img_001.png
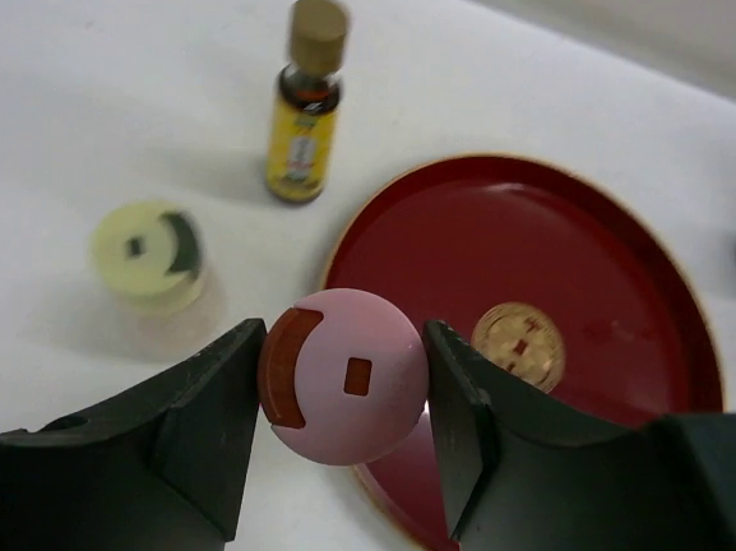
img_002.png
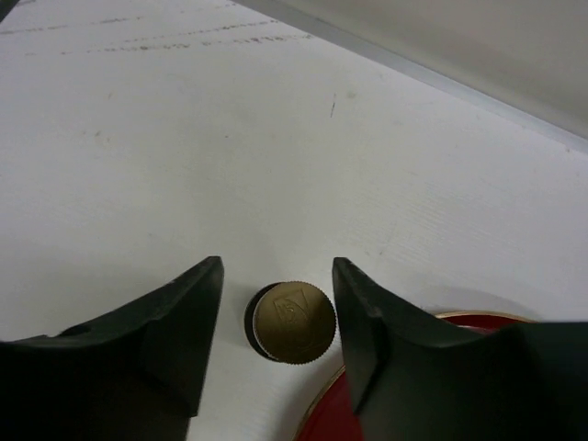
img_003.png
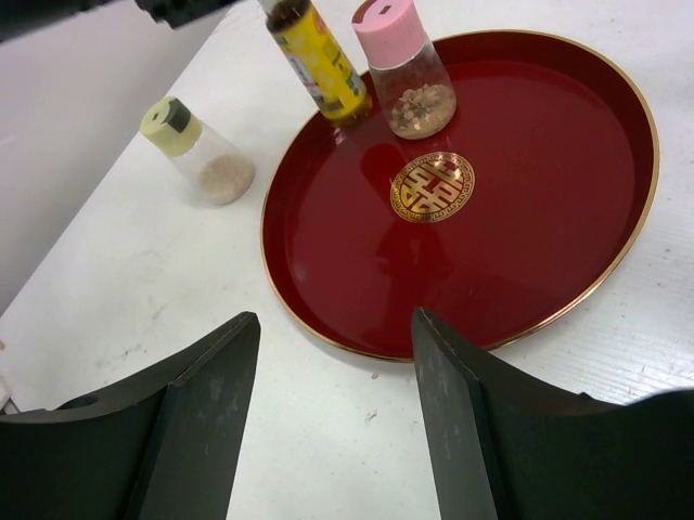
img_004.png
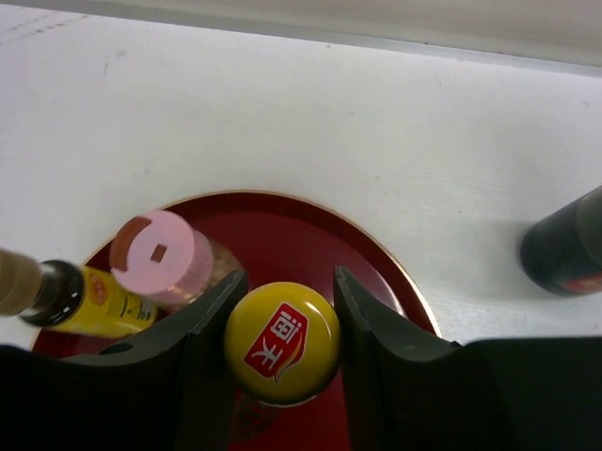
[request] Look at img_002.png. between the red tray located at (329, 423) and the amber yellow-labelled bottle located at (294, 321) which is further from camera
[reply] the red tray
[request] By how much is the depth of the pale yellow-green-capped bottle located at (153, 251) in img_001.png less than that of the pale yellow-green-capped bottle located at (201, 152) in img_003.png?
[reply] 7.5 inches
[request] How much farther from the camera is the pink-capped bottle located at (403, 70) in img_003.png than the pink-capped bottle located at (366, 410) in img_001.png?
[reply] 7.5 inches
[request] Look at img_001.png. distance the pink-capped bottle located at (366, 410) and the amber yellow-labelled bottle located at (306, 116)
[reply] 7.5 inches
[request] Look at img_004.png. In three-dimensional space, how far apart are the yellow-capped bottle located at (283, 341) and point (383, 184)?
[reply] 9.9 inches
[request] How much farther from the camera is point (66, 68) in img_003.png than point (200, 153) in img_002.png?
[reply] 12.0 inches
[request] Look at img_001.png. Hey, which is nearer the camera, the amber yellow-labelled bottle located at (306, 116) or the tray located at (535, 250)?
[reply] the amber yellow-labelled bottle
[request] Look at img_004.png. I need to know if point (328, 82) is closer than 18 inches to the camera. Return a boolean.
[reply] true
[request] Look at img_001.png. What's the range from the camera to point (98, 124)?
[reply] 13.7 inches
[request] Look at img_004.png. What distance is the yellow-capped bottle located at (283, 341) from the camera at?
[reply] 3.7 inches
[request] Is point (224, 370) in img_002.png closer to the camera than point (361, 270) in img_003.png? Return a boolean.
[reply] true
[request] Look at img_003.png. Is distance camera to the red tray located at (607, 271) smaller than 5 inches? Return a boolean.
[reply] false
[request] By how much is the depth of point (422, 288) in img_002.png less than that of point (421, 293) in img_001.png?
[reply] 2.7 inches
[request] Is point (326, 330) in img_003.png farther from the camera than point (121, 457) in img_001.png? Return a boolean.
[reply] true
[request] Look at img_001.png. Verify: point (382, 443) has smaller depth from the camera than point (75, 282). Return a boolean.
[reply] true
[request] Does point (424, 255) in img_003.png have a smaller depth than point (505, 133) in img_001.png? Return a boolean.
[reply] true
